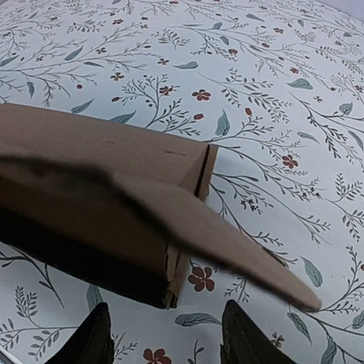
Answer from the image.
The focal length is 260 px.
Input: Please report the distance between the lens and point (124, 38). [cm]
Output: 29.2
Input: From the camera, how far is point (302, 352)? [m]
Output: 0.140
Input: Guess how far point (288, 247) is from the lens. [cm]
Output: 17.6
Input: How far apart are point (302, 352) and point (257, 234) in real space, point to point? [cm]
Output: 9.5
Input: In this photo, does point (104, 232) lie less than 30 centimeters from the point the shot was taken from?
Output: yes
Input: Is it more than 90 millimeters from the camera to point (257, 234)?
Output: yes
